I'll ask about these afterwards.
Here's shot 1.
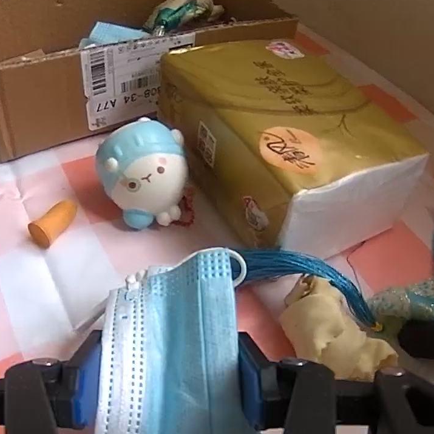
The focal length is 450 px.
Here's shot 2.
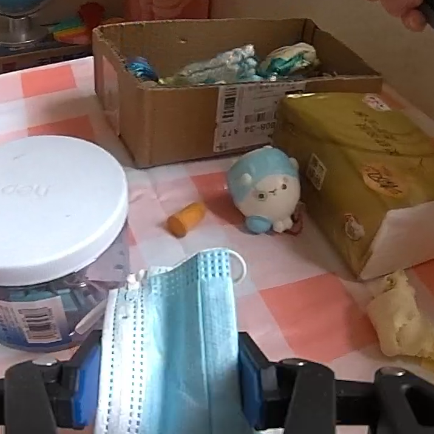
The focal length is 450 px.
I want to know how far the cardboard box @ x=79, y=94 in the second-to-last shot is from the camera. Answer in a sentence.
It's roughly 26 centimeters from the lens.
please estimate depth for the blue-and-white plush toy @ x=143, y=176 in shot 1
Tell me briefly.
22 centimeters.
